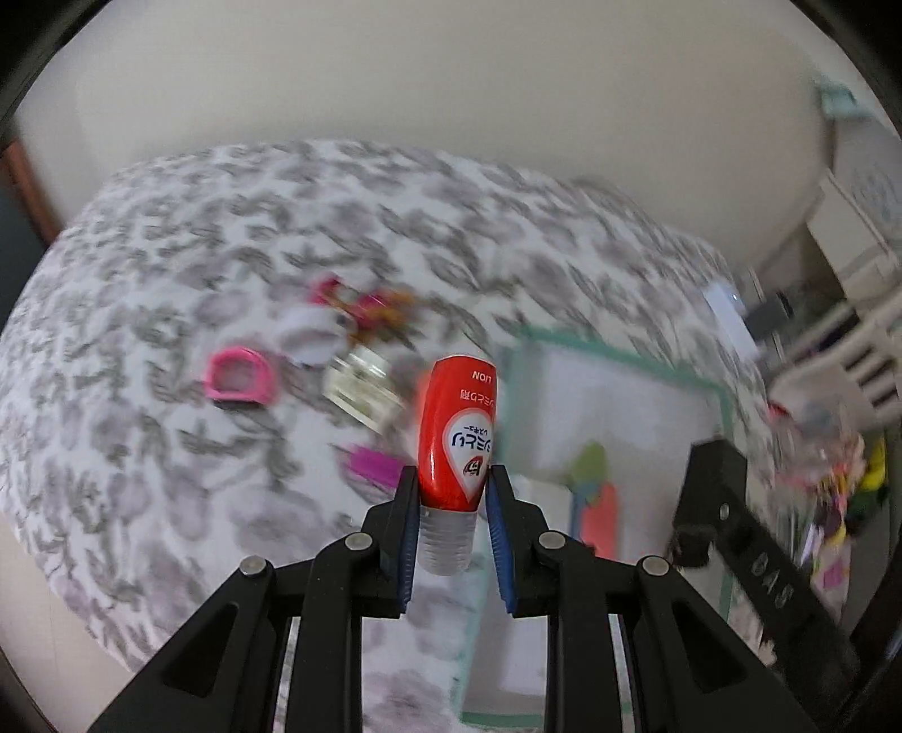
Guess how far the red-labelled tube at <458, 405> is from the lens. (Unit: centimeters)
Looking through the camera, the red-labelled tube at <458, 405> is about 11.0 cm away.

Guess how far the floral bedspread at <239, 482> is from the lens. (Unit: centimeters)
Looking through the camera, the floral bedspread at <239, 482> is about 21.2 cm away.

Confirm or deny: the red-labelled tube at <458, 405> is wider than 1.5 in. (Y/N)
N

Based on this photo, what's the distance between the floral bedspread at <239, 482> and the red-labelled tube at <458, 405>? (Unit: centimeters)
distance from the floral bedspread at <239, 482> to the red-labelled tube at <458, 405> is roughly 19.6 cm

